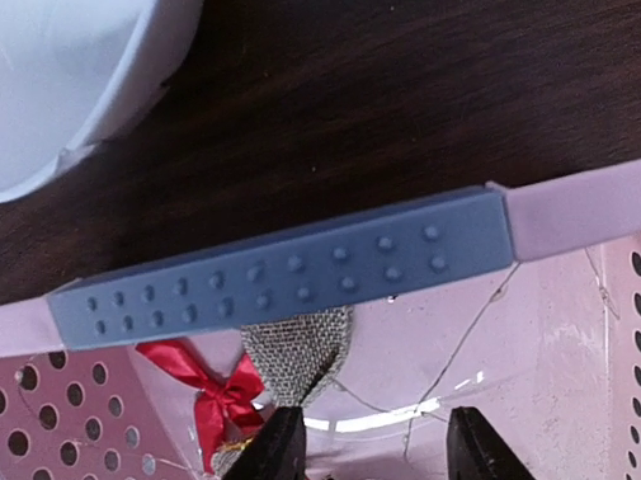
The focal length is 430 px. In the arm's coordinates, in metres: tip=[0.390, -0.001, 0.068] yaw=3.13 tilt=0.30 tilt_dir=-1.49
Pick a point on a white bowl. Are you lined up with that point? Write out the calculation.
White bowl: at (59, 24)
Where the gripper would land: (380, 339)
Error right in the picture ≈ -0.112 m
Error up in the picture ≈ 0.117 m
Picture right, in the arm's axes = (cos(yaw), sin(yaw)) = (cos(3.13), sin(3.13)) = (-1.000, 0.012)
Picture up, in the arm's axes = (-sin(yaw), cos(yaw)) = (-0.012, -1.000)
Move = error right · picture right + error up · picture up = -0.112 · (-1.000, 0.012) + 0.117 · (-0.012, -1.000) = (0.111, -0.118) m
New position = tip + move = (0.390, -0.001) + (0.111, -0.118) = (0.501, -0.119) m
Distance to move = √(0.111² + (-0.118)²) = 0.162 m
Lined up (within 0.02 m)? 0.162 ≥ 0.02, so no
